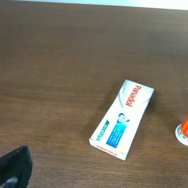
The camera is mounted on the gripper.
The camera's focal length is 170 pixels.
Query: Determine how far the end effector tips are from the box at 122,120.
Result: About 13.7 cm
